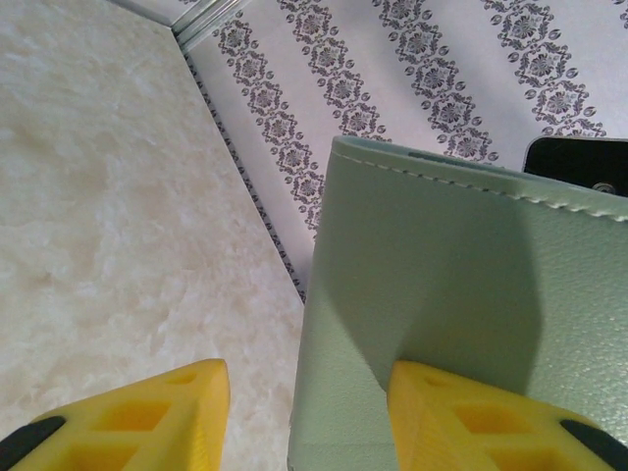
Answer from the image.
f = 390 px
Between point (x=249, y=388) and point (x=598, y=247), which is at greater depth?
Of point (x=249, y=388) and point (x=598, y=247), the more remote from the camera is point (x=249, y=388).
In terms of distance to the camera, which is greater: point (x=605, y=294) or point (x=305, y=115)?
Of point (x=605, y=294) and point (x=305, y=115), the camera is farther from point (x=305, y=115).
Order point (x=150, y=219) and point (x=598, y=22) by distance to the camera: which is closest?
Of point (x=598, y=22) and point (x=150, y=219), the one nearer the lens is point (x=150, y=219).
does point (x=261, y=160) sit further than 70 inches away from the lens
no
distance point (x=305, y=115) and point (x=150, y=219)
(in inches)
The straight-line distance between point (x=305, y=115) and point (x=150, y=219) is 14.2 inches.
